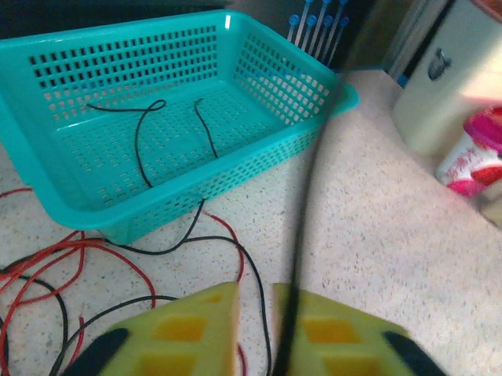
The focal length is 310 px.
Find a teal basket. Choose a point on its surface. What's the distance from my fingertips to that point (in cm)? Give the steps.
Where the fingertips would meet: pixel (255, 299), depth ≈ 9.3 cm
Teal basket: pixel (118, 33), depth ≈ 37.1 cm
Forward = object depth - fingertip depth = 37.1 - 9.3 = 27.8 cm
Right of the fingertips ≈ -16.4 cm
Down from the fingertips ≈ -22.4 cm
Distance = sqrt(forward^2 + right^2 + down^2) = sqrt(27.8^2 + (-16.4)^2 + (-22.4)^2) = 39.3 cm
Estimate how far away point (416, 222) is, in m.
0.399
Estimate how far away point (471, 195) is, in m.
0.445
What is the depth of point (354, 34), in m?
0.609
